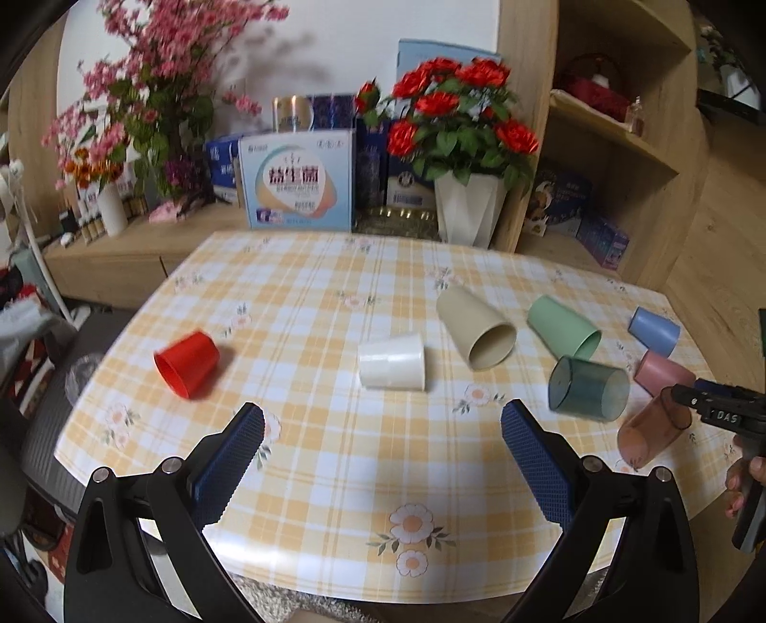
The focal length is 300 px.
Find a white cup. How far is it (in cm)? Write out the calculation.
Position in the image: (392, 367)
Opposite edges: (359, 364), (425, 362)
Apparent size = √((425 − 359)² + (364 − 362)²) = 66 px
True size ≈ 6.7 cm
Depth = focal length × true size ÷ apparent size = 300 × 6.7 ÷ 66 = 30.5 cm
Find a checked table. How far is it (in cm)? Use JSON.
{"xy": [335, 479], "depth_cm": 24.2}
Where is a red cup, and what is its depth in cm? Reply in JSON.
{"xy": [186, 364], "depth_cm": 26.9}
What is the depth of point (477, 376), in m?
0.34
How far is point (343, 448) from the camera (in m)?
0.27
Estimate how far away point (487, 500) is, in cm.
22.8
